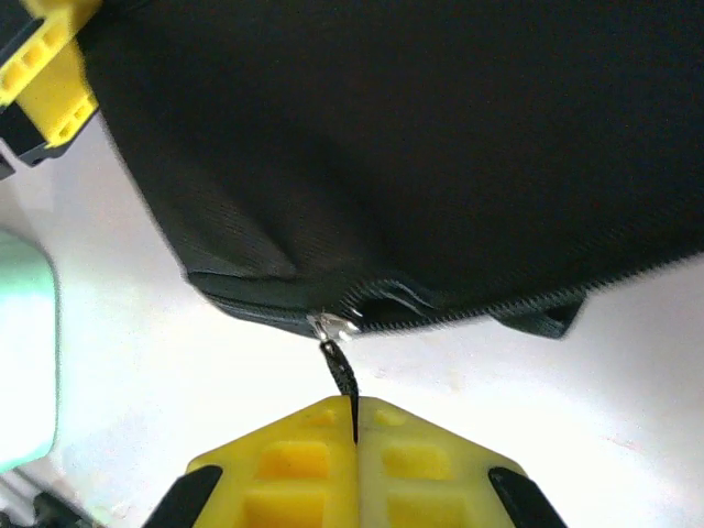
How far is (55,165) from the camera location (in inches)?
14.81

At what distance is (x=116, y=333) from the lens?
35.4 cm

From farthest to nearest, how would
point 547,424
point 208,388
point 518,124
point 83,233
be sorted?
point 83,233 > point 208,388 > point 547,424 > point 518,124

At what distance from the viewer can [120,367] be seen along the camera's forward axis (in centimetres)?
35.6

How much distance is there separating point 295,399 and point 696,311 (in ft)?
0.664

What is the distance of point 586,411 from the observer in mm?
181

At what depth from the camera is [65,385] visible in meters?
0.408

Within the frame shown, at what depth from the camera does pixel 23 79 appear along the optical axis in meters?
0.162

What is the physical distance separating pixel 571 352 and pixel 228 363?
0.207 m

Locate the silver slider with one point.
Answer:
(331,326)

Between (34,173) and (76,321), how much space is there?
144 mm

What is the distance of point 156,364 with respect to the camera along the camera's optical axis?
330mm

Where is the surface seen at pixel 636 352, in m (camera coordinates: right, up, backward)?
(0.114, -0.035, -0.170)

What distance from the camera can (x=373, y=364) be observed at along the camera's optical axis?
23.2 cm

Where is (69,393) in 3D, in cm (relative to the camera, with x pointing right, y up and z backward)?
(-26.4, -12.2, -40.4)

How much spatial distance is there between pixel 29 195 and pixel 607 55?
47.0 cm

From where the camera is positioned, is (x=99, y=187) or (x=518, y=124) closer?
(x=518, y=124)

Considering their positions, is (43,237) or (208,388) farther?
(43,237)

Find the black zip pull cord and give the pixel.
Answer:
(343, 375)
